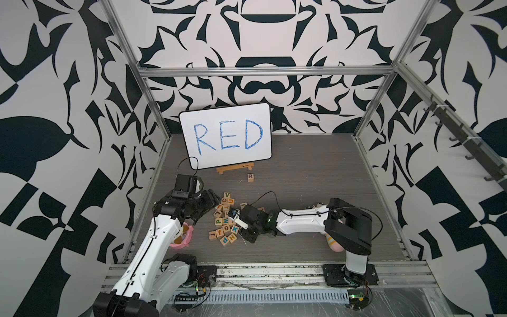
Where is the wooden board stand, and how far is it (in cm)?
(220, 169), 101.5 cm
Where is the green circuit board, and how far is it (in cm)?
(355, 297), 72.3 cm
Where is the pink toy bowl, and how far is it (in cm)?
(182, 238), 80.0 cm
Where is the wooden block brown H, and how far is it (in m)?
(231, 238), 0.819 m
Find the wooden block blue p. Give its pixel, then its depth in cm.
(224, 240), 81.6 cm
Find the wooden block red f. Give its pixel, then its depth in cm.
(219, 232), 83.6 cm
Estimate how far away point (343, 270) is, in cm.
74.3
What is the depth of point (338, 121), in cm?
120.7
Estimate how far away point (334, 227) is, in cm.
47.0
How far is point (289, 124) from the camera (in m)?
1.224
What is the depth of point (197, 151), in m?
0.959
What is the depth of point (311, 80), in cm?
101.0
